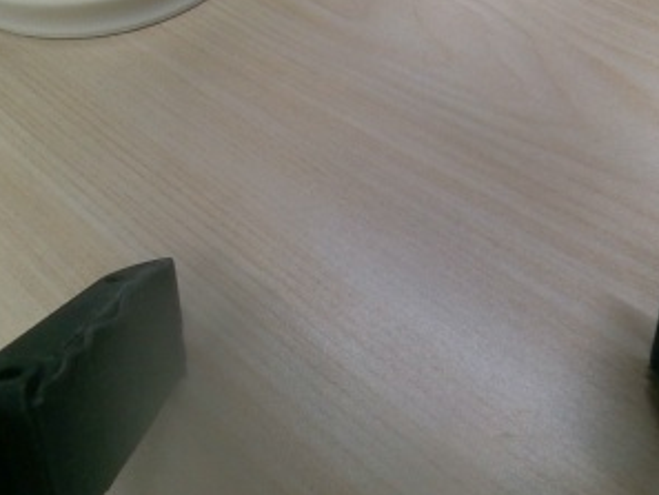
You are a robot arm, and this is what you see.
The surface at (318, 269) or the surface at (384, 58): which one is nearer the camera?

surface at (318, 269)

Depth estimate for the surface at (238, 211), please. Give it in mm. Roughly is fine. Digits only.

116

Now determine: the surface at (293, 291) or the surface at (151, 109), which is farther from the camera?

surface at (151, 109)

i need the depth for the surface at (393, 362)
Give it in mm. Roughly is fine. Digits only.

96

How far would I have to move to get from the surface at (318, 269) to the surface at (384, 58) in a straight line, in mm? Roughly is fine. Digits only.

68

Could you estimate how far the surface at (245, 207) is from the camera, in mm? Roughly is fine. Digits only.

116

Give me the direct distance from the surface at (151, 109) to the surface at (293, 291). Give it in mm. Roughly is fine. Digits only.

67

